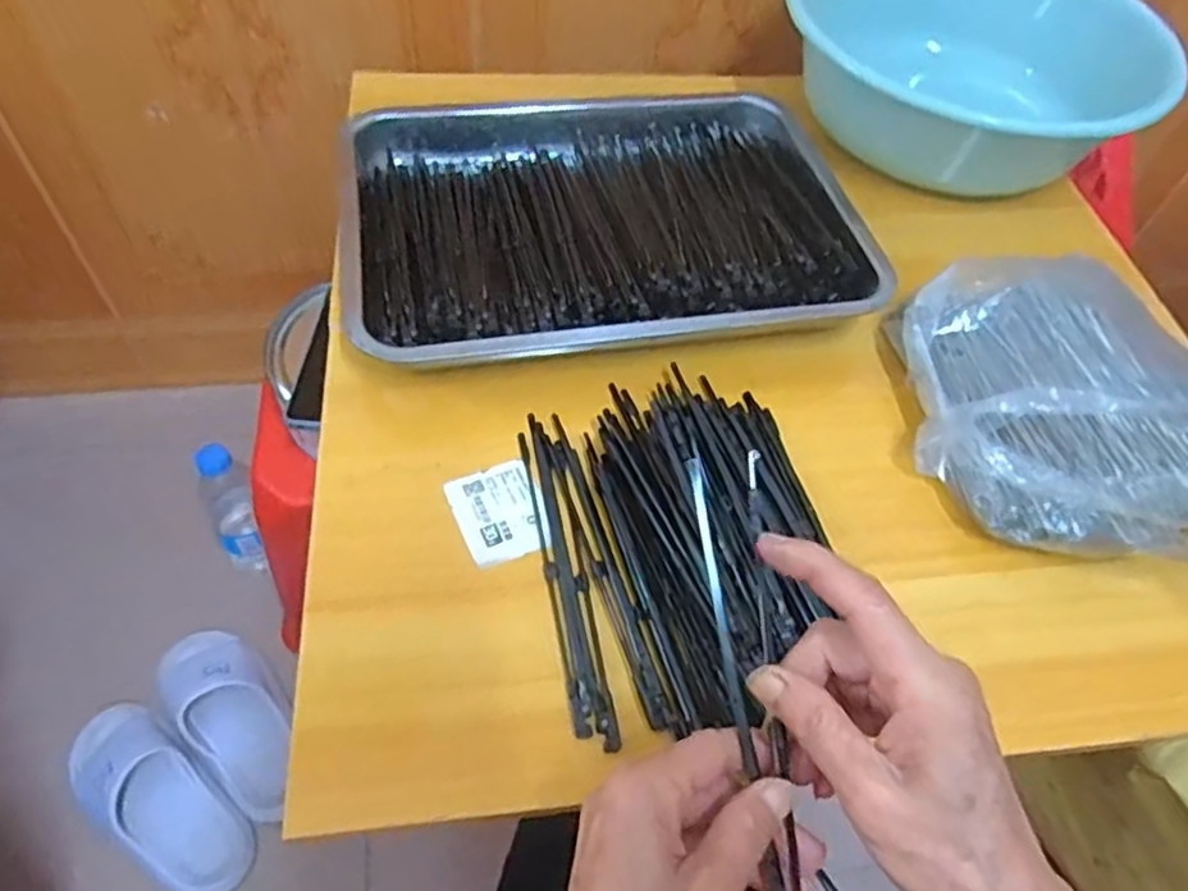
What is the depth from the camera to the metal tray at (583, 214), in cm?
55.4
